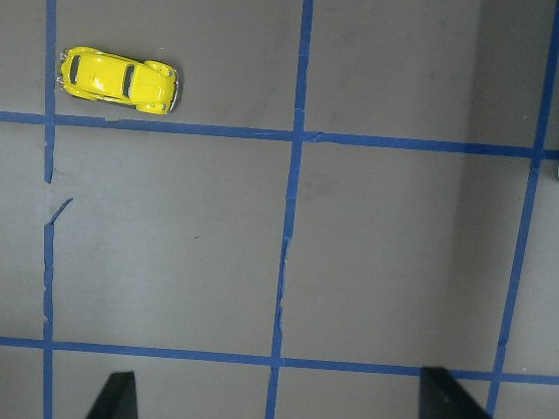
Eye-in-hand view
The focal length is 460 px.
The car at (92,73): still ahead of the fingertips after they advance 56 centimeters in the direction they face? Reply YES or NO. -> NO
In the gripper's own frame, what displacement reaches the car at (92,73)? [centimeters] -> 14.7 centimeters to the left, 15.8 centimeters up, 27.6 centimeters forward
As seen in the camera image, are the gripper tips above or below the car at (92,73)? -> below
